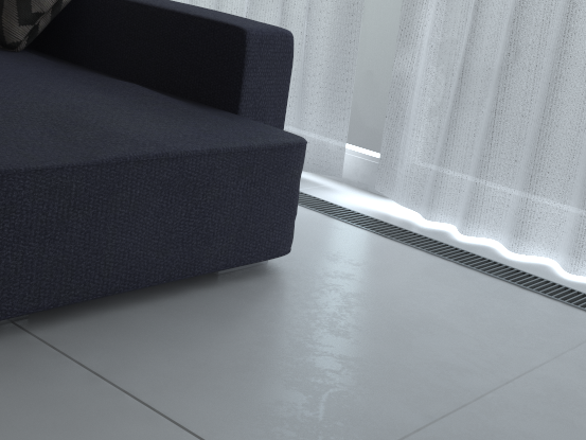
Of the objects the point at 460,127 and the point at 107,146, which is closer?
the point at 107,146

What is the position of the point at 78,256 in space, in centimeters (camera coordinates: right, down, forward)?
(-36, 6, 166)

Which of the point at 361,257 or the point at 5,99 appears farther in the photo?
the point at 361,257

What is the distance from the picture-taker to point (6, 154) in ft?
5.19

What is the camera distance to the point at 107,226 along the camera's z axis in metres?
1.68

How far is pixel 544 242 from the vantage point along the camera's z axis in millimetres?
2384

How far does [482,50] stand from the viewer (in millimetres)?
2424

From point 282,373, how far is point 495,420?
36 cm

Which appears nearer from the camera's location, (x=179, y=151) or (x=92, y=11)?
(x=179, y=151)

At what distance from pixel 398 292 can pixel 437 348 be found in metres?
0.29

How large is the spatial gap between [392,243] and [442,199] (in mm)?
252

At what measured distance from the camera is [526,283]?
7.24 feet

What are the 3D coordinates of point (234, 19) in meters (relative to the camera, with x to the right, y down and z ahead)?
(-0.14, -0.48, 2.26)

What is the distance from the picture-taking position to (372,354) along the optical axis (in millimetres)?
1719

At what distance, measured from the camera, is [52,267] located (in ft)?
5.33

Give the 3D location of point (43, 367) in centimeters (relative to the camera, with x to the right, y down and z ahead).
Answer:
(-38, 22, 153)

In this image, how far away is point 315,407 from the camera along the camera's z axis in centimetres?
150

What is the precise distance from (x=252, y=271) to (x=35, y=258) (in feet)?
1.89

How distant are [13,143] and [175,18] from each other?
78 centimetres

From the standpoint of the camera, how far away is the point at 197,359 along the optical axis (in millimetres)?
1617

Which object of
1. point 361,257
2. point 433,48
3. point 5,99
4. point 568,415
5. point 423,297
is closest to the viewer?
point 568,415

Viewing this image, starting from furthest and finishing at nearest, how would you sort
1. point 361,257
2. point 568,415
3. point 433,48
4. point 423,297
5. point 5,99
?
1. point 433,48
2. point 361,257
3. point 423,297
4. point 5,99
5. point 568,415

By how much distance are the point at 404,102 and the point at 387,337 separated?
0.99 m
